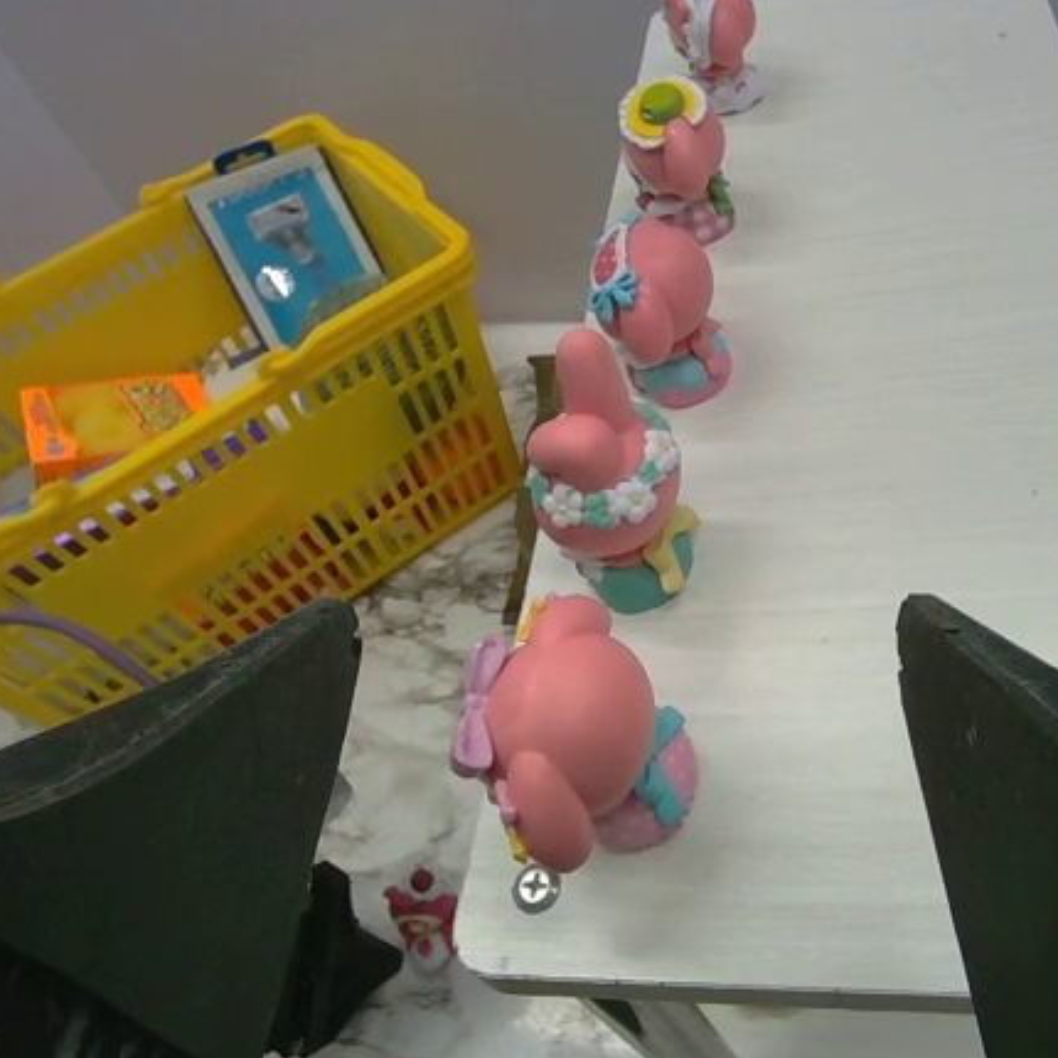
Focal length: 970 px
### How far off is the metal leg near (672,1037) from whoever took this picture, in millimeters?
~341 mm

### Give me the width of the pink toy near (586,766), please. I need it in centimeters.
~3.9 cm

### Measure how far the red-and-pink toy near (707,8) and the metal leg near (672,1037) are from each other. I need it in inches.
~15.9 in

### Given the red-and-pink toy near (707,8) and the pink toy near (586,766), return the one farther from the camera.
The red-and-pink toy

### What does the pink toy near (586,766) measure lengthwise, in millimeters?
~61 mm

